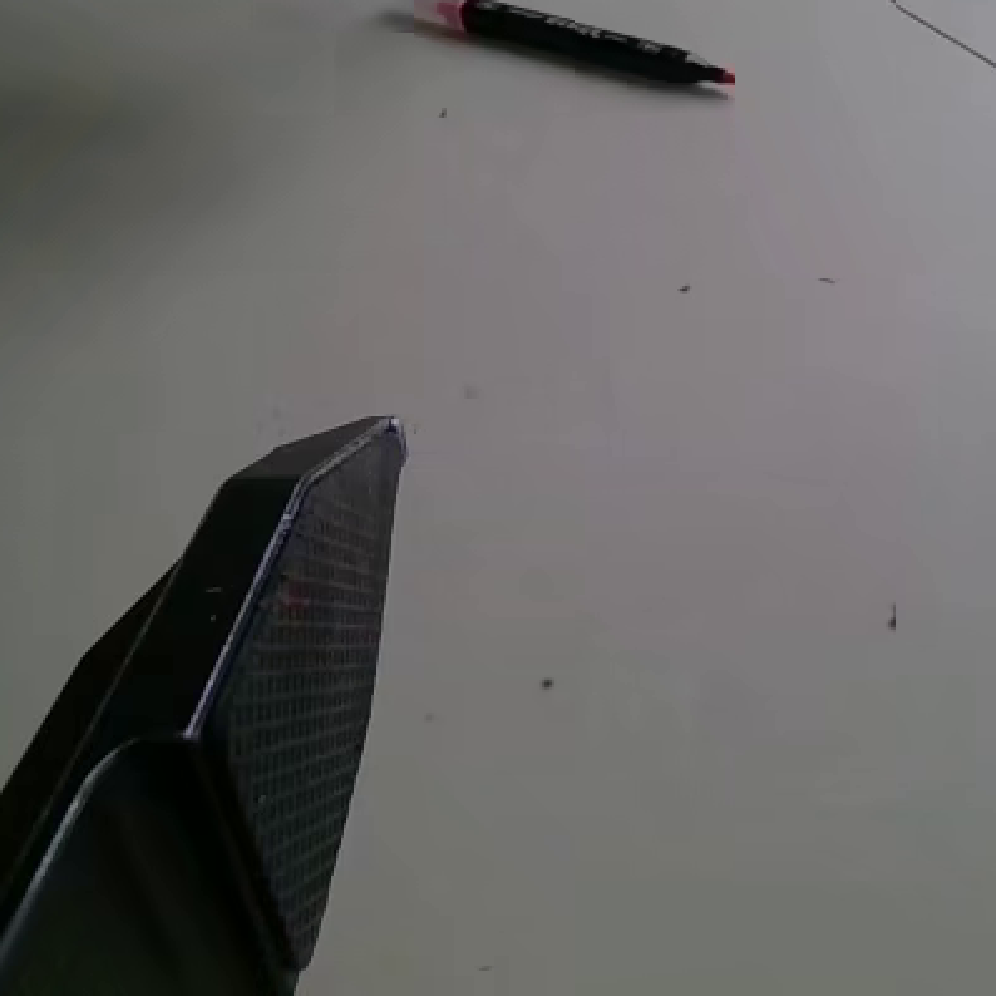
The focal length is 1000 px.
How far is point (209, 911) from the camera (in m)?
0.063
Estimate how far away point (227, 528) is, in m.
0.071
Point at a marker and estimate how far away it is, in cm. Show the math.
Position in the image: (470, 16)
Opposite edges: (423, 2), (734, 81)
Apparent size = √((734 - 423)² + (81 - 2)²) = 321 px
True size ≈ 11.3 cm
Distance = focal length · true size / apparent size = 1000 · 11.3 / 321 = 35.2 cm
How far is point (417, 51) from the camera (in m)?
0.335
